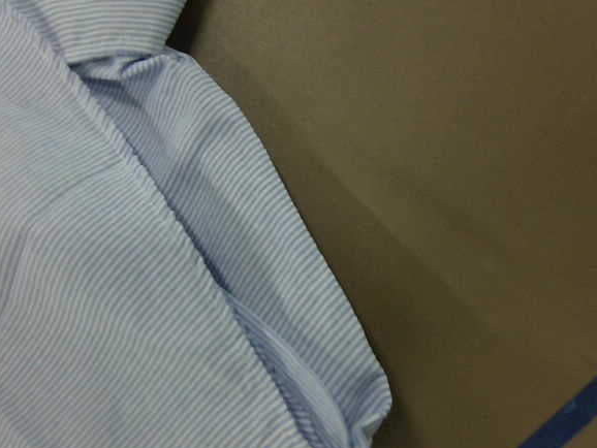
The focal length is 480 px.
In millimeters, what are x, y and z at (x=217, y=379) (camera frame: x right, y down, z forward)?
(-29, 55, 171)

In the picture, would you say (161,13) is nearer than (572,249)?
No

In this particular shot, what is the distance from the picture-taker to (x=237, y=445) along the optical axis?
16.6 centimetres

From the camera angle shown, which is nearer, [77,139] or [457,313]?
[457,313]

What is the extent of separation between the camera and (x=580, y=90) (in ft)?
0.59

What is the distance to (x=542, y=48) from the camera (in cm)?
18.4

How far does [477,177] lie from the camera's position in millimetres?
184

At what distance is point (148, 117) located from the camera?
0.21 m

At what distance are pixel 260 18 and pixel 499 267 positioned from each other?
0.14m

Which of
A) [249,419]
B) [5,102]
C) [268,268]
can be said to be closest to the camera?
[249,419]

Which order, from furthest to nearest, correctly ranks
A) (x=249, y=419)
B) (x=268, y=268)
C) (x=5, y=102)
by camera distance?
1. (x=5, y=102)
2. (x=268, y=268)
3. (x=249, y=419)

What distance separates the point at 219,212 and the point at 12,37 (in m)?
0.13

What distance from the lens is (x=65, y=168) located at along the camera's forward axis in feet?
0.65

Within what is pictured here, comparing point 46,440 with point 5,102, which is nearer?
point 46,440

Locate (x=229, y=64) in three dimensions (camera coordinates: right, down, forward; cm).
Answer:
(-3.0, -6.9, 20.8)

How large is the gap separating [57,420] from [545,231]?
0.665 ft

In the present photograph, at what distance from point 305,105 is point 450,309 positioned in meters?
0.10

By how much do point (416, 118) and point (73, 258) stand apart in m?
0.14

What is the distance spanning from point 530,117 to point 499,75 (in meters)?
0.02

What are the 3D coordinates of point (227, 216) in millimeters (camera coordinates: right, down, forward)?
(-28, -3, 193)

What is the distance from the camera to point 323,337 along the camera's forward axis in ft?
0.58

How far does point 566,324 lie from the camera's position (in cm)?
17.3

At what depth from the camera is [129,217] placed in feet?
0.61
